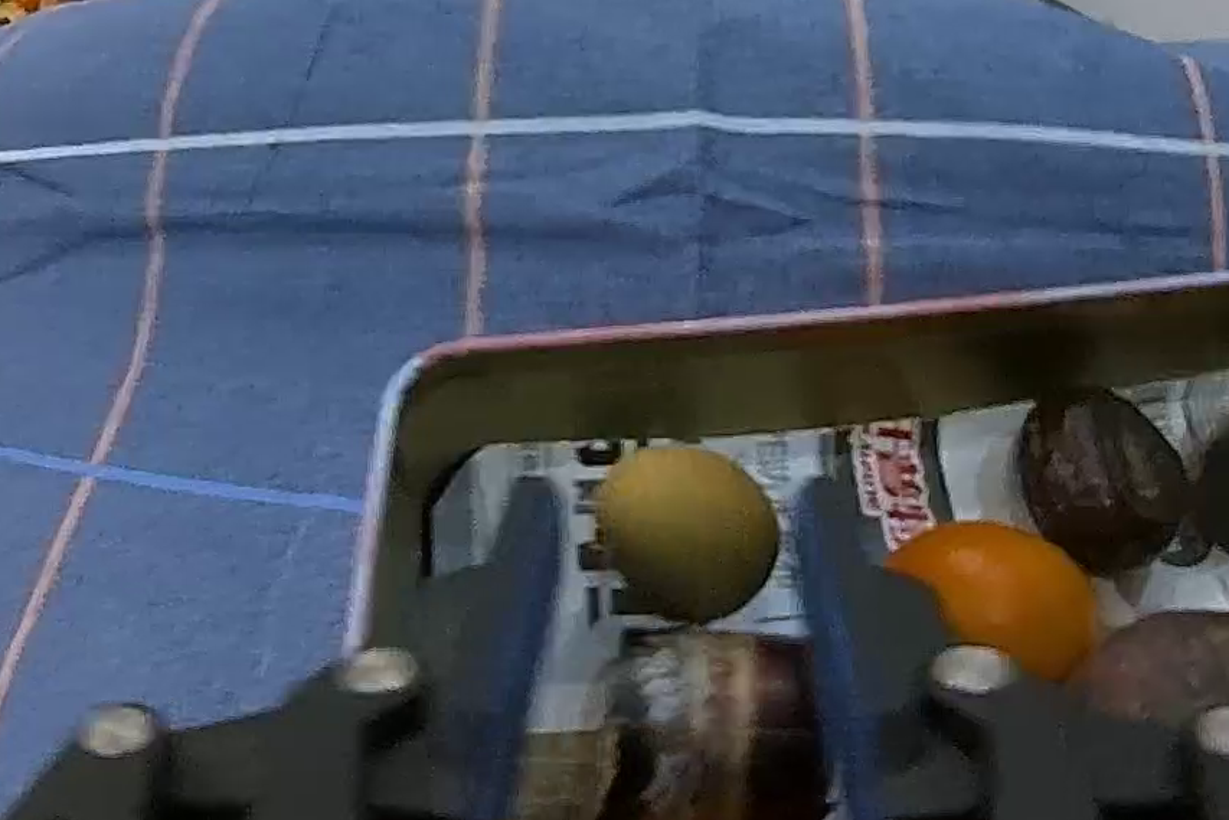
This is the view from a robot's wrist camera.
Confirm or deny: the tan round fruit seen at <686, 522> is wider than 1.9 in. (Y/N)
N
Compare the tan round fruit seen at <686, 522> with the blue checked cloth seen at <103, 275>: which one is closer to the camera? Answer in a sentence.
Of the tan round fruit seen at <686, 522> and the blue checked cloth seen at <103, 275>, nearest the camera position is the tan round fruit.
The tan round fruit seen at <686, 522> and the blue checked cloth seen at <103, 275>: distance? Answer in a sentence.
Taking depth into account, the tan round fruit seen at <686, 522> and the blue checked cloth seen at <103, 275> are 0.18 m apart.
